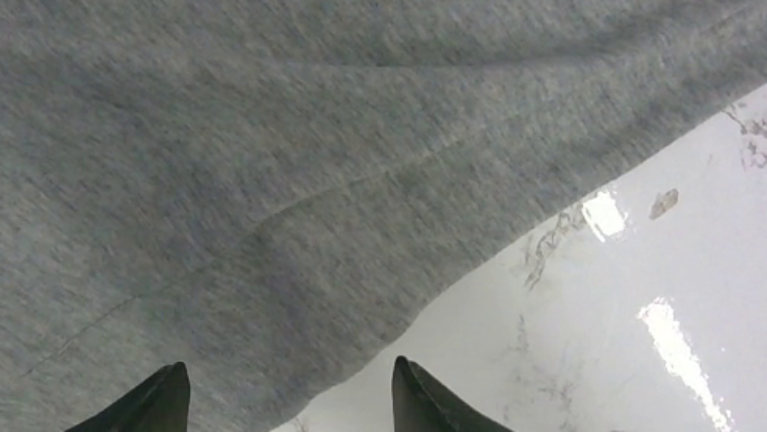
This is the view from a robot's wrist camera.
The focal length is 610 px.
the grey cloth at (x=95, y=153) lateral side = left
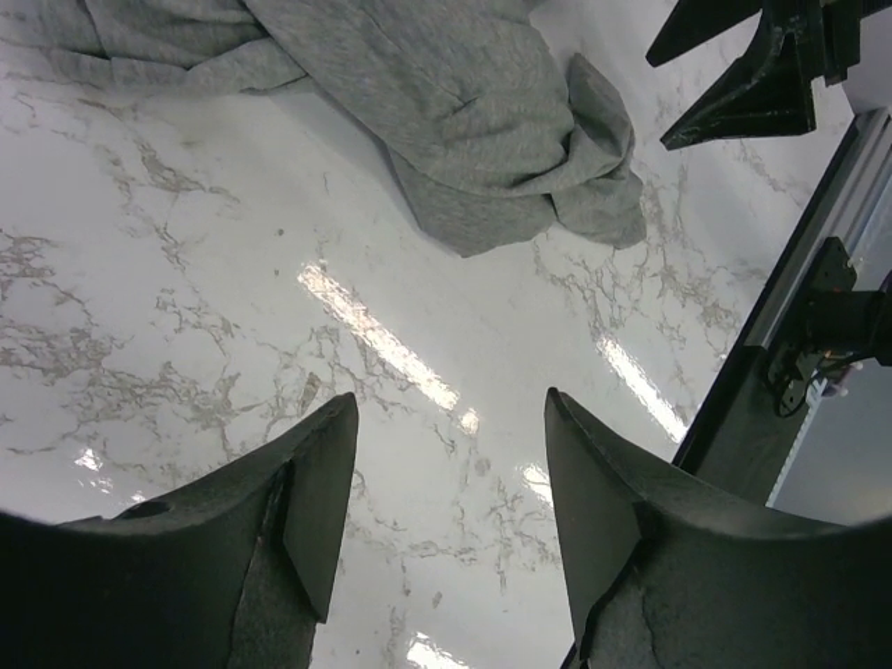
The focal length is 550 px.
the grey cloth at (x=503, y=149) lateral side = right
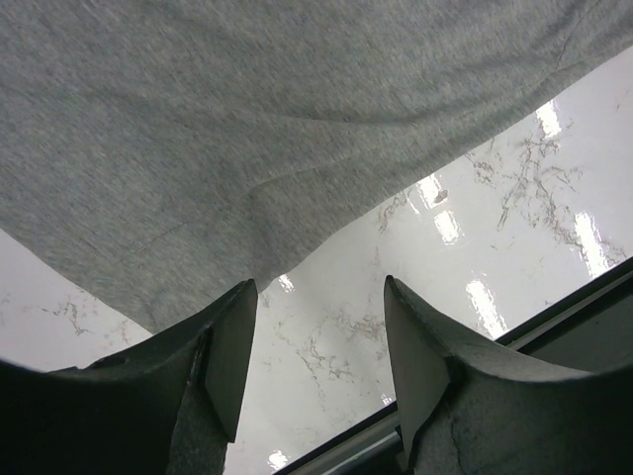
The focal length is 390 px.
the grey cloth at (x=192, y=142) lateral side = left
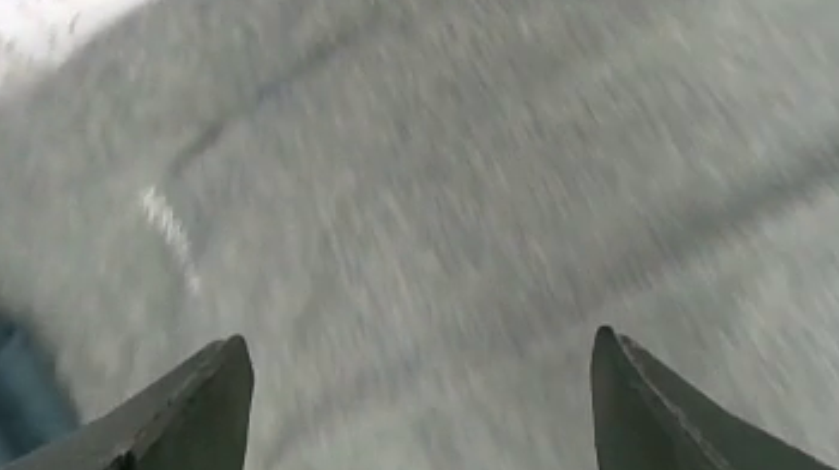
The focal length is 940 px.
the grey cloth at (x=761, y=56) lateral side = right
